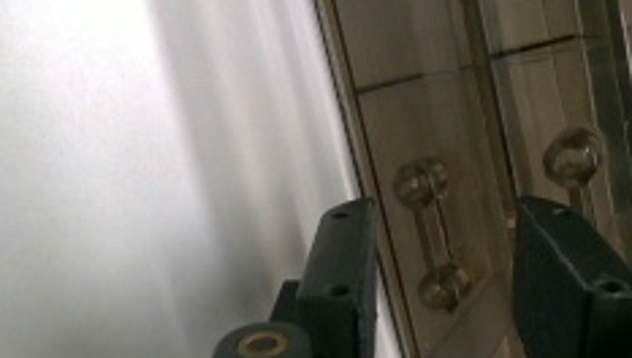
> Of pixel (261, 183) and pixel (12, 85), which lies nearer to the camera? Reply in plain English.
Pixel (12, 85) is the nearer one.
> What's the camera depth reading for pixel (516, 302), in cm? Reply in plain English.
I'd say 9.0 centimetres.
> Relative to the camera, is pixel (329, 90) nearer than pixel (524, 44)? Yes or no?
No
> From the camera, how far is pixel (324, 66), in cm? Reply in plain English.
Close to 14.0 centimetres.
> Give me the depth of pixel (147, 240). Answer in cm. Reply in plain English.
Estimated at 9.5 centimetres.
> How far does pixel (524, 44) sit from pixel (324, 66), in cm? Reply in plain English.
Approximately 4.7 centimetres.
